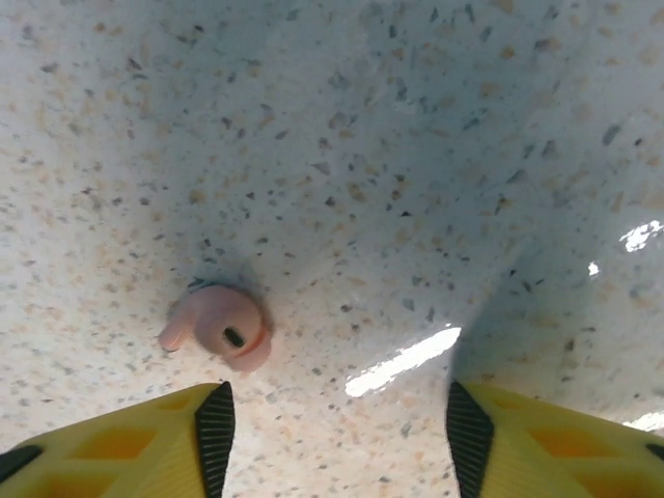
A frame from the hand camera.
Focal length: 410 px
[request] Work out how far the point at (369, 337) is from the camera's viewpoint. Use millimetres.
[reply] 95
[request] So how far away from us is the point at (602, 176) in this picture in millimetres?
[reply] 70
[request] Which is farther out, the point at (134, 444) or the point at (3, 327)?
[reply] point at (3, 327)
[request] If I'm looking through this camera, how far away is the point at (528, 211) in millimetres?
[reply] 75
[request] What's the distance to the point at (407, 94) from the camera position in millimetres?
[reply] 72
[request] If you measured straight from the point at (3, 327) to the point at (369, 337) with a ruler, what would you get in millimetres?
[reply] 118
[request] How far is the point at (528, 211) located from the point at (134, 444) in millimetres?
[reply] 82
